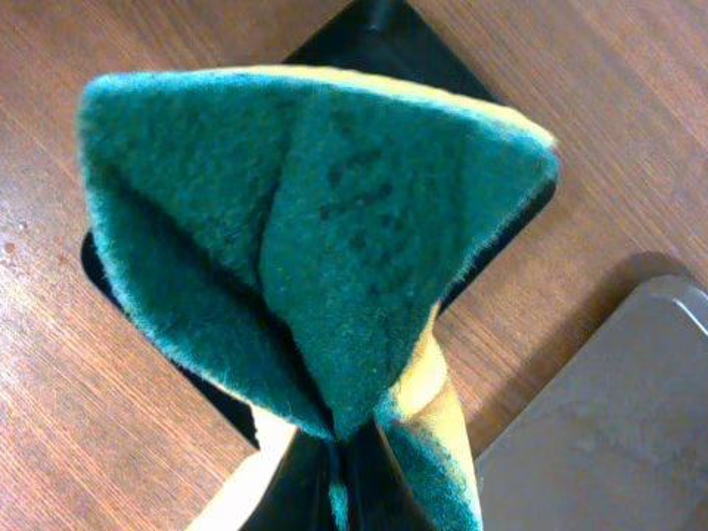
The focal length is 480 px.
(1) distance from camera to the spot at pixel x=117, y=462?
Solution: About 307 mm.
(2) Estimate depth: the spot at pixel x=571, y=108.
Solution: About 386 mm.
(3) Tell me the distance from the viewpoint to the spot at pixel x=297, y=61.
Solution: About 339 mm.
